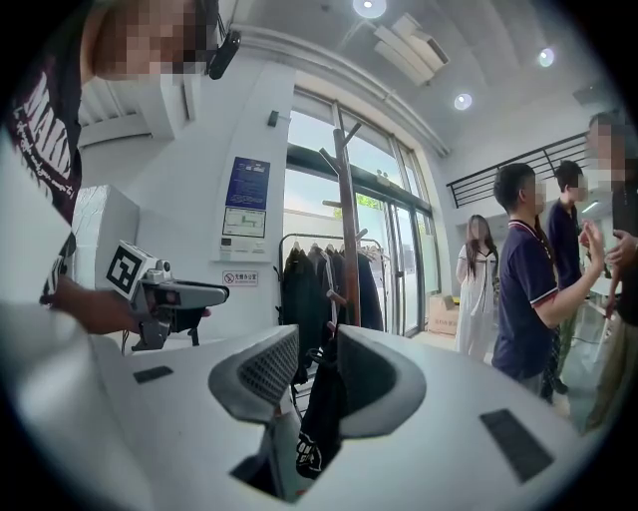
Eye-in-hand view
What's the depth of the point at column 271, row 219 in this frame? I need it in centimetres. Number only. 109.5
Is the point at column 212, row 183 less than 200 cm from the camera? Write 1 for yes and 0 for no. 1
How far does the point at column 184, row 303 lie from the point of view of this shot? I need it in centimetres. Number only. 17.0
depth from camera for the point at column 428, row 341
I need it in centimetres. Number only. 190.4
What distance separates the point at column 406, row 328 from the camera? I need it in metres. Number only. 2.207
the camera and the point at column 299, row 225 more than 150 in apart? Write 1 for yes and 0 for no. 0
